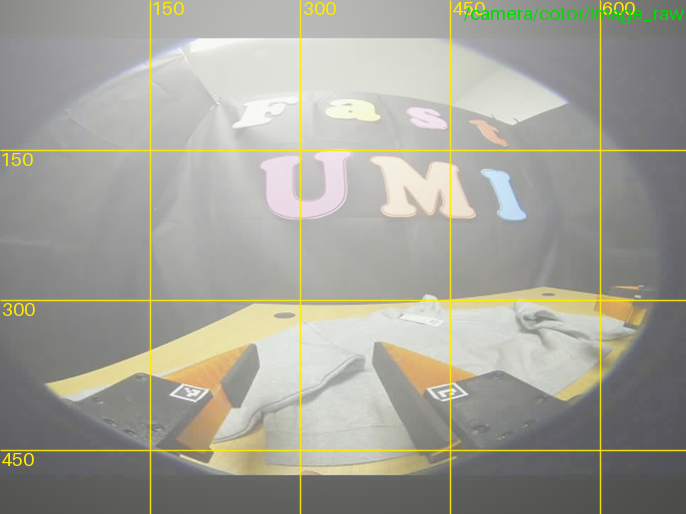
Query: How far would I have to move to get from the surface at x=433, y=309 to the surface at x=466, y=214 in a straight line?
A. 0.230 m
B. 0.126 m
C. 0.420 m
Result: C
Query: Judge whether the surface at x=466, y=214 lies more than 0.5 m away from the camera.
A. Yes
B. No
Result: A
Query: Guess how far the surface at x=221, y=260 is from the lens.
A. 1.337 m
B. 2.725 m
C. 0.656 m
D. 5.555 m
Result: C
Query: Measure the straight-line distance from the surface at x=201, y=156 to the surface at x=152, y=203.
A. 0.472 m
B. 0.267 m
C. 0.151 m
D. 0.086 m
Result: B
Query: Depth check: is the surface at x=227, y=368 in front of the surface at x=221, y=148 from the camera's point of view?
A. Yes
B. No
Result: A
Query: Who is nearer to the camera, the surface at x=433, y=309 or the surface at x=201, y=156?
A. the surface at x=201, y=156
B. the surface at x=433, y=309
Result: B
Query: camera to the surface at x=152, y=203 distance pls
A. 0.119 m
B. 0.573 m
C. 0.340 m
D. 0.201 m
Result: B
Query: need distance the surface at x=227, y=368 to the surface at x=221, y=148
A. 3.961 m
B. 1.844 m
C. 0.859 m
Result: C
